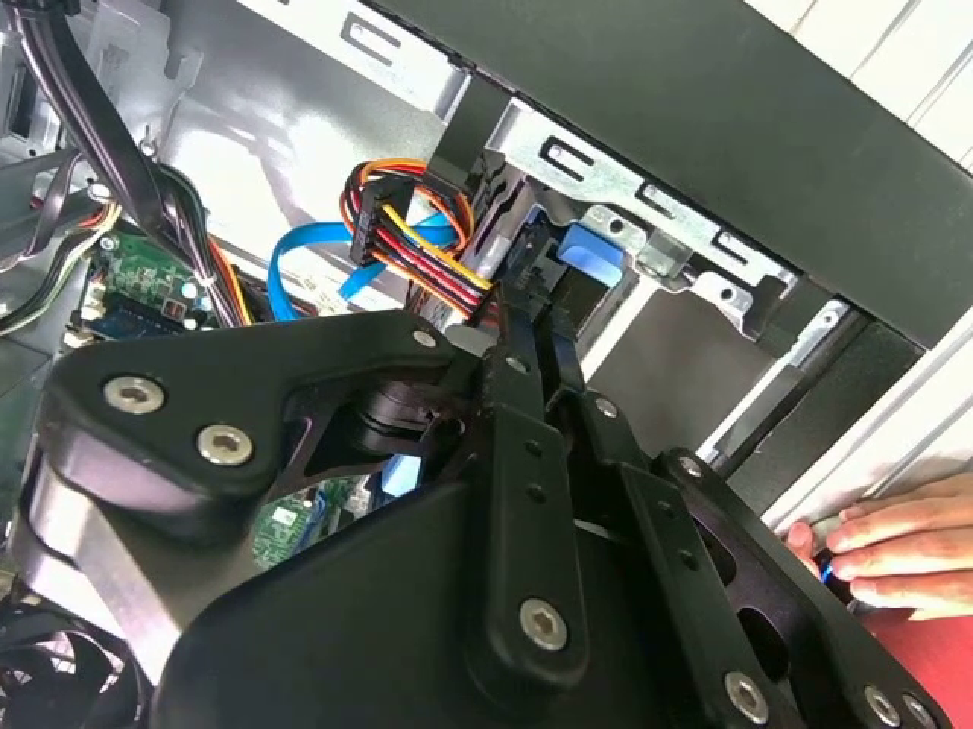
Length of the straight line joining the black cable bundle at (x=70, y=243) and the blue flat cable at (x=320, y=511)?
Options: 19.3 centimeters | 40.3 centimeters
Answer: 19.3 centimeters
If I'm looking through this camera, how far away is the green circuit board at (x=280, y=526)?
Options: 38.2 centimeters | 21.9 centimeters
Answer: 38.2 centimeters
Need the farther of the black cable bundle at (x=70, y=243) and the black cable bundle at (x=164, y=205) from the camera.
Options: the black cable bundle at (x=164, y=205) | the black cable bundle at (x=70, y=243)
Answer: the black cable bundle at (x=70, y=243)
